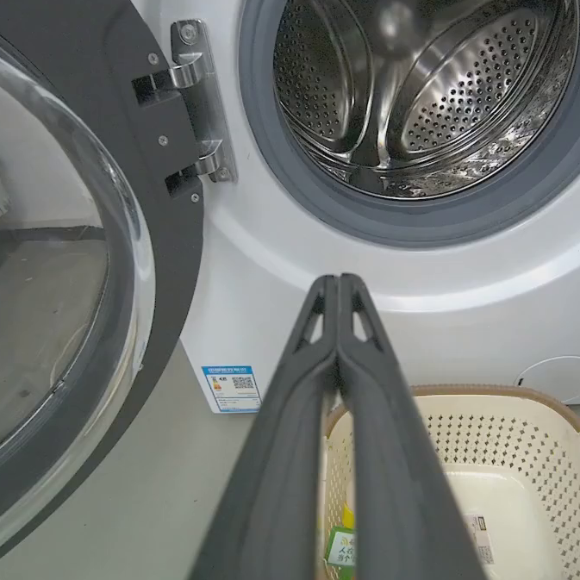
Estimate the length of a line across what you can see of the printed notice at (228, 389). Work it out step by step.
Real span: about 6.9 cm
Edges: (209, 390), (256, 388)
Span in the image = sqrt((256 - 209)^2 + (390 - 388)^2) = 47 px
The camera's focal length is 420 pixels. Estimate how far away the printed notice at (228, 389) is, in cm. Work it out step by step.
Distance from the camera = focal length * real span / span in the image = 420 * 6.9 / 47 = 61.7 cm
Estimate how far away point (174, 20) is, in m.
0.329
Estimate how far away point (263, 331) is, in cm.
51.5
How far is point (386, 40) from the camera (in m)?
0.665
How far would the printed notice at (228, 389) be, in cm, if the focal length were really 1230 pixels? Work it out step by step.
Distance from the camera = focal length * real span / span in the image = 1230 * 6.9 / 47 = 180.6 cm
